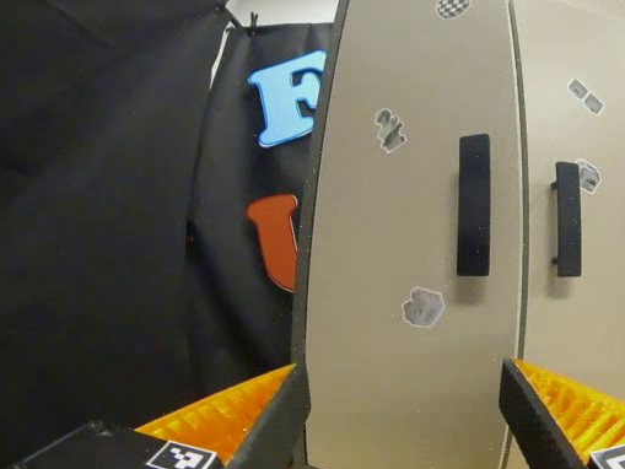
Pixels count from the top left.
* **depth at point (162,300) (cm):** 99.8
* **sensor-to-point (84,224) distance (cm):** 77.5
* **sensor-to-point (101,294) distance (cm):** 82.0
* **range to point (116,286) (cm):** 85.8
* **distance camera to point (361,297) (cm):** 44.1
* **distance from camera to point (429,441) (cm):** 37.7
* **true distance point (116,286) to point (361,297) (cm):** 67.6
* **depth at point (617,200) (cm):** 35.1
